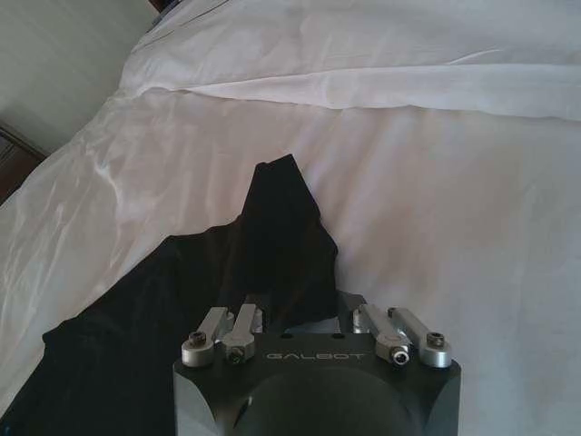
The depth of the sleeve cloth at (x=282, y=246) is 10.9 in.
The depth of the point at (x=232, y=127) is 17.5 in.
The depth of the point at (x=58, y=107) is 113.5 in.
The depth of the point at (x=545, y=173) is 7.4 in.
The depth of the point at (x=215, y=82) is 21.9 in.
The depth of the point at (x=505, y=132) is 8.5 in.
In this image, the depth of the point at (x=143, y=165) is roughly 22.7 in.
The distance separating the point at (x=567, y=111) and the sleeve cloth at (x=282, y=246) is roughly 7.6 in.
